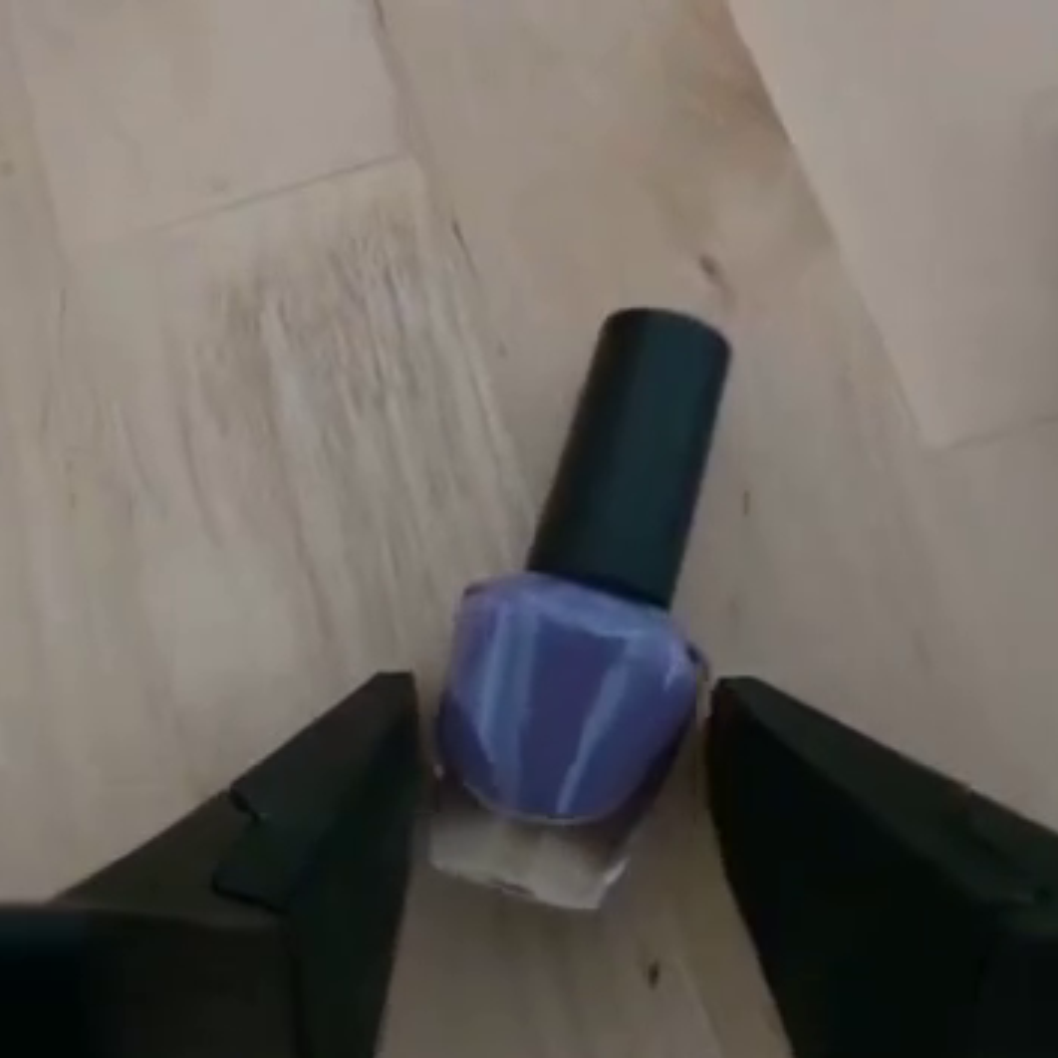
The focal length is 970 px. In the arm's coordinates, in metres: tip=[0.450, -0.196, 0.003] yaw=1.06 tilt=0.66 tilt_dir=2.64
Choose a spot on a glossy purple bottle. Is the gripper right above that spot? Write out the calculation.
Glossy purple bottle: at (566, 703)
Going straight down, the gripper lands at: (558, 706)
Offset right in the image ~ -0.001 m
Offset up in the image ~ -0.003 m
Image right, in the arm's axes = (cos(yaw), sin(yaw)) = (cos(1.06), sin(1.06)) = (0.489, 0.872)
Image up, in the arm's axes = (-sin(yaw), cos(yaw)) = (-0.872, 0.489)
Move = offset right * image right + offset up * image up = -0.001 * (0.489, 0.872) + (-0.003) * (-0.872, 0.489) = (0.002, -0.002) m
Target = tip + move = (0.450, -0.196) + (0.002, -0.002) = (0.452, -0.198) m
Length of the move = sqrt(0.002**2 + (-0.002)**2) = 0.003 m
Lined up (within 0.02 m)? 0.003 < 0.02, so yes
